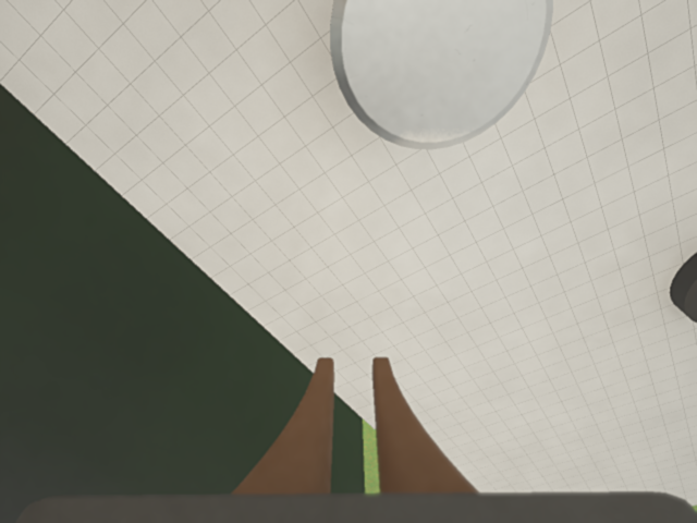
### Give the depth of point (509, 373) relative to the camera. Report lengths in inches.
15.0 in

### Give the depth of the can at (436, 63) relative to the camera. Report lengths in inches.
4.9 in

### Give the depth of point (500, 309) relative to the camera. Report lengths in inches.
13.1 in

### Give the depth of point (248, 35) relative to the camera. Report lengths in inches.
8.4 in

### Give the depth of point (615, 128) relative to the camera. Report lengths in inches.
9.5 in

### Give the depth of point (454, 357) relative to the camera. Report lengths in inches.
14.5 in

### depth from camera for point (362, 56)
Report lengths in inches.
4.8 in

